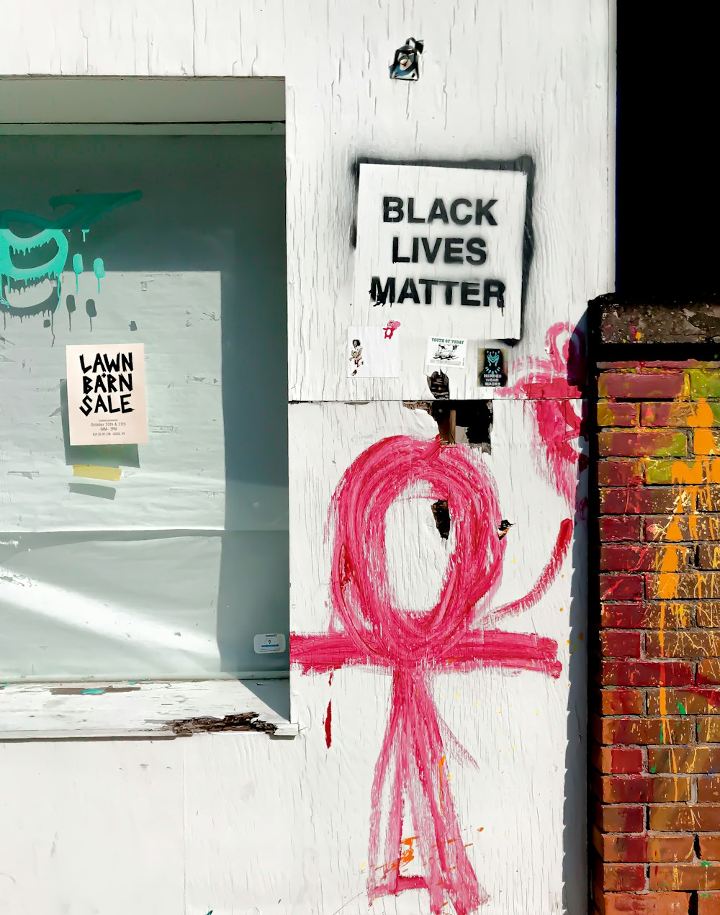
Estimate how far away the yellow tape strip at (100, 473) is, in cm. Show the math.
Opposite edges: (72, 471), (121, 475)
Physical span ≈ 18.5 cm
Span in pixels = √((121 - 72)² + (475 - 471)²) = 49 px
Focal length ≈ 710 px
Depth = focal length × physical span / span in pixels = 710 × 18.5 / 49 = 268.1 cm
